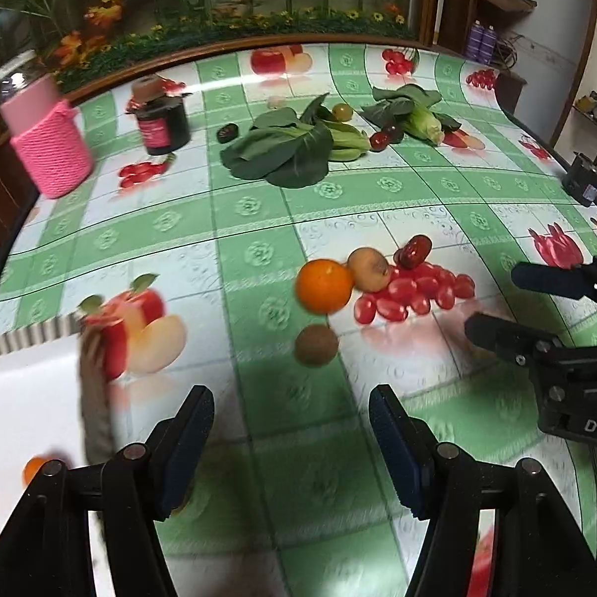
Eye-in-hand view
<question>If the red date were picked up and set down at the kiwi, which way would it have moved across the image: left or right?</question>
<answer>left</answer>
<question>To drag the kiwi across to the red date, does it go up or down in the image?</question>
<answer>up</answer>
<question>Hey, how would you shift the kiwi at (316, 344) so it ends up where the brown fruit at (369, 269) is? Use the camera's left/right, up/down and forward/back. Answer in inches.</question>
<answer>right by 1.3 inches, up by 1.6 inches, forward by 0.6 inches</answer>
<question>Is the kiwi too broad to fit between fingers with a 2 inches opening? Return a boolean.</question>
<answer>false</answer>
